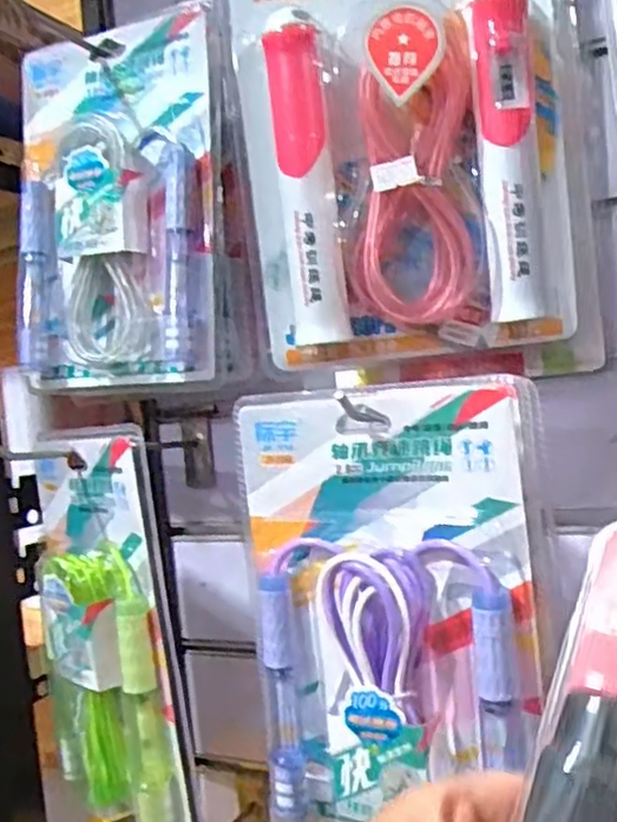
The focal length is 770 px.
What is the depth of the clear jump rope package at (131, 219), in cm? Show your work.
Edges: (126, 24), (119, 388)
Actual size ≈ 22.7 cm
Size in the image = √((126 - 119)² + (388 - 24)²) = 364 px
Depth = focal length × actual size / size in the image = 770 × 22.7 / 364 = 48.0 cm
